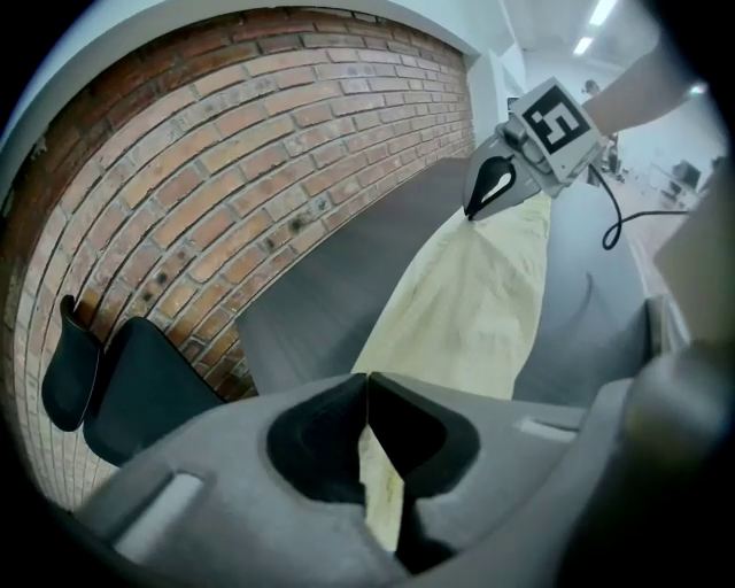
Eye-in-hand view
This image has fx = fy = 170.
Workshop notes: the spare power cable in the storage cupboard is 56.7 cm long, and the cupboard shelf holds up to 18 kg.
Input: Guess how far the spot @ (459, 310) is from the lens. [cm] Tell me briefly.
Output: The camera is separated from the spot @ (459, 310) by 24.0 cm.
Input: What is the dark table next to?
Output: The dark table is next to a brick wall.
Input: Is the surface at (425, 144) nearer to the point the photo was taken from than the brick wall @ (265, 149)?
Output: no
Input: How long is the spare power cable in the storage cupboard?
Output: The spare power cable is 56.7 cm long.
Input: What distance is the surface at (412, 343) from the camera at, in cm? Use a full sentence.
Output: From the lens, the surface at (412, 343) is about 22.4 cm away.
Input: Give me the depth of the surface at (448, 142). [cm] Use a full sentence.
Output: The distance between the lens and the surface at (448, 142) is 75.5 cm.
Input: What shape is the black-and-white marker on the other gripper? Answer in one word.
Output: Square
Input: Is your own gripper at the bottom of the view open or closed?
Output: Closed at the tips
